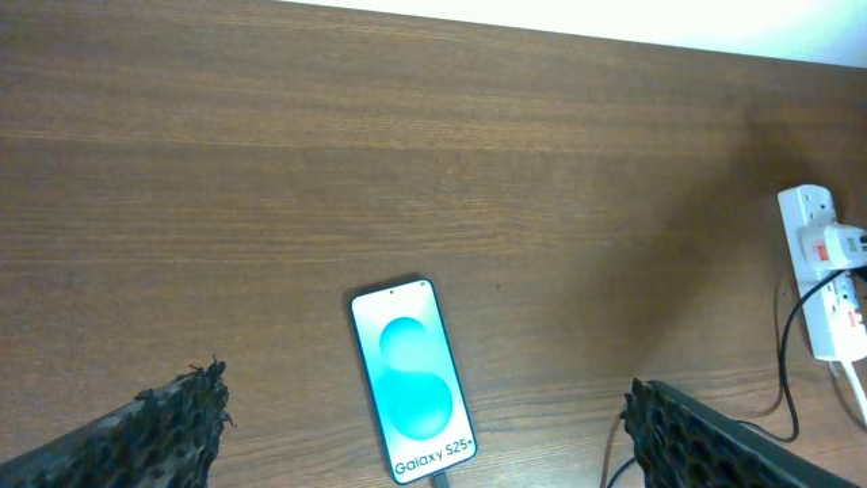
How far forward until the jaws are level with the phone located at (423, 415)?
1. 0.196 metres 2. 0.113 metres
1
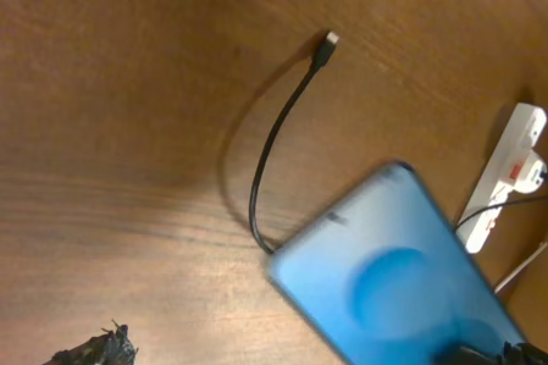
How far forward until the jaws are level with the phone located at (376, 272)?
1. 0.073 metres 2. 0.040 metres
1
